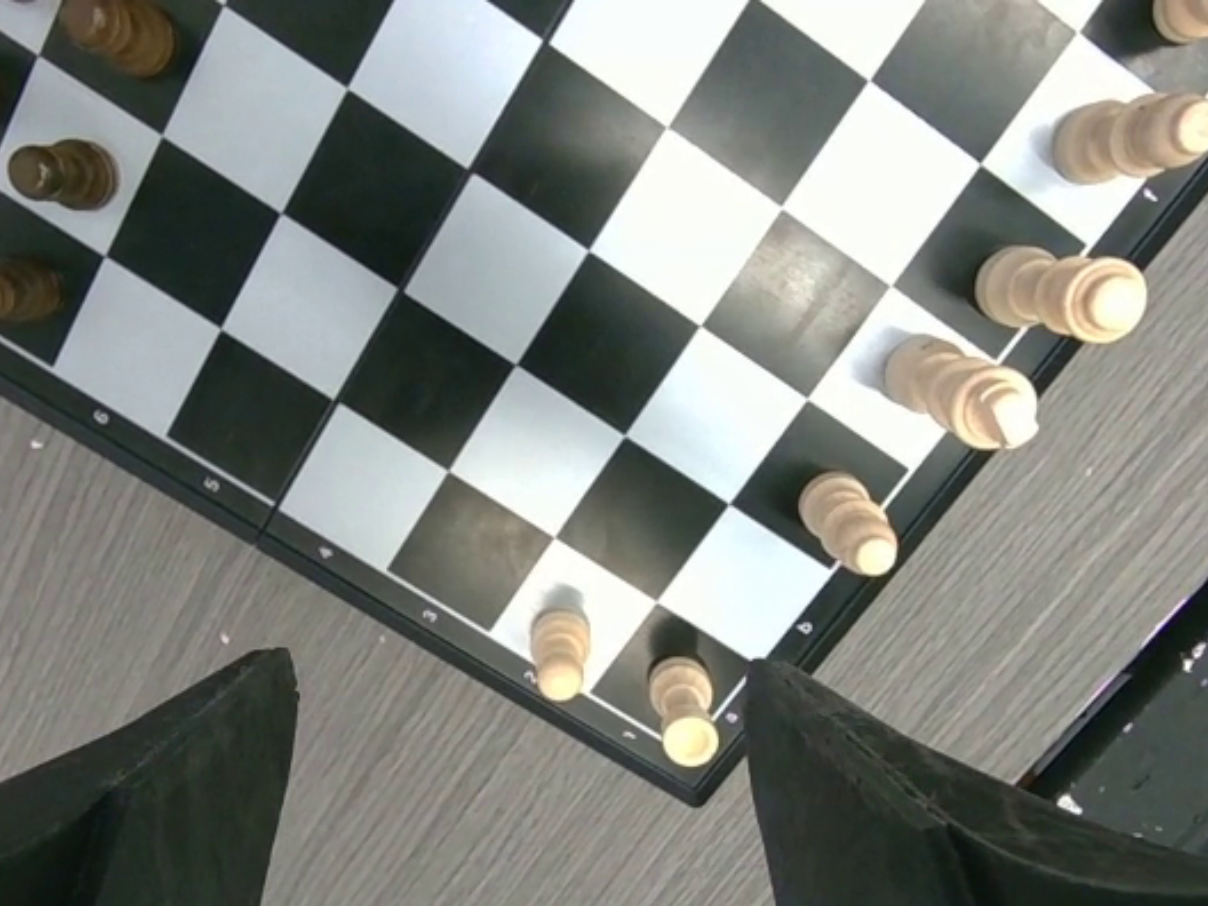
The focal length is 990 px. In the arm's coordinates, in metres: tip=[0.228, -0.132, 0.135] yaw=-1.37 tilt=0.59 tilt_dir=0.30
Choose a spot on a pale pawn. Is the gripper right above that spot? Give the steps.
Pale pawn: at (1135, 138)
Spot straight below the gripper: (545, 505)
Gap right in the image ≈ 0.115 m
Gap up in the image ≈ 0.083 m
Image right, in the arm's axes = (cos(yaw), sin(yaw)) = (cos(-1.37), sin(-1.37)) = (0.199, -0.980)
Image up, in the arm's axes = (-sin(yaw), cos(yaw)) = (0.980, 0.199)
Move = gap right × image right + gap up × image up = 0.115 × (0.199, -0.980) + 0.083 × (0.980, 0.199) = (0.104, -0.096) m
New position = tip + move = (0.228, -0.132) + (0.104, -0.096) = (0.332, -0.228) m
Length of the move = √(0.104² + (-0.096)²) = 0.142 m
Lined up (within 0.02 m)? 0.142 ≥ 0.02, so no
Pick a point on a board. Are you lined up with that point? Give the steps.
Board: at (509, 264)
Spot straight below the gripper: (545, 505)
Gap right in the image ≈ -0.010 m
Gap up in the image ≈ 0.058 m
Image right, in the arm's axes = (cos(yaw), sin(yaw)) = (cos(-1.37), sin(-1.37)) = (0.199, -0.980)
Image up, in the arm's axes = (-sin(yaw), cos(yaw)) = (0.980, 0.199)
Move = gap right × image right + gap up × image up = -0.010 × (0.199, -0.980) + 0.058 × (0.980, 0.199) = (0.055, 0.021) m
New position = tip + move = (0.228, -0.132) + (0.055, 0.021) = (0.283, -0.111) m
Length of the move = √(0.055² + 0.021²) = 0.059 m
Lined up (within 0.02 m)? 0.059 ≥ 0.02, so no
